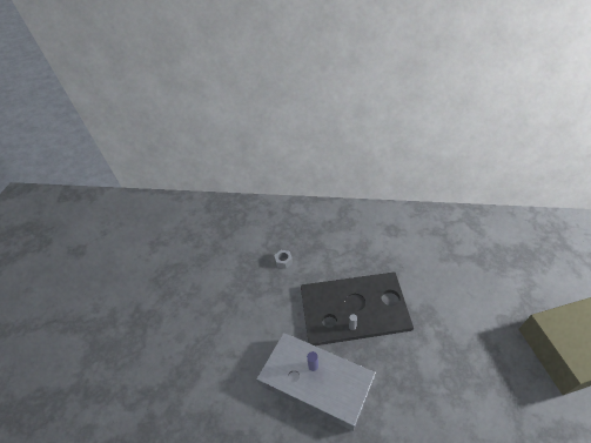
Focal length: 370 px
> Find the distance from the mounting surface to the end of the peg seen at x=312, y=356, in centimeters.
3.0 cm.
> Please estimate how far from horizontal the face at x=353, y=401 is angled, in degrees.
0°.
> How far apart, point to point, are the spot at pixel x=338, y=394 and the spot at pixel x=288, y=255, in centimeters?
23.5 cm.
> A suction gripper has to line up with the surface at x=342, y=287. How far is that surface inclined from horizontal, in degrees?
0°.
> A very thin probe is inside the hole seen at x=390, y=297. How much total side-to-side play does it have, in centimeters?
2.8 cm.
